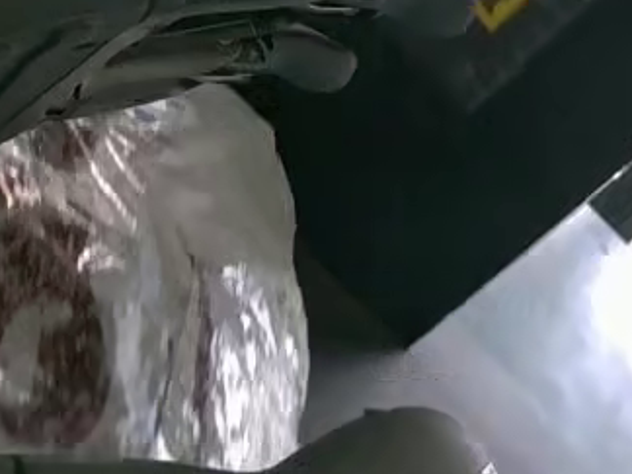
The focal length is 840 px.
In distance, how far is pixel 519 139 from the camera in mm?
278

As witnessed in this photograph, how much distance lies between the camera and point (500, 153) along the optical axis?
0.925 feet

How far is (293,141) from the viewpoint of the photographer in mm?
311

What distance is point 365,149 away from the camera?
0.301 metres

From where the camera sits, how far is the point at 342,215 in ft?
1.028

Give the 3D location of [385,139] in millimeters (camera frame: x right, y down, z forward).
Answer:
(25, -35, 297)

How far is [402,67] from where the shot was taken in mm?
285

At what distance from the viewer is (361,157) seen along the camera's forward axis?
0.990ft

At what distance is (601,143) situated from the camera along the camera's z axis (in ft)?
0.878

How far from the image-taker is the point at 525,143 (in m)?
0.278
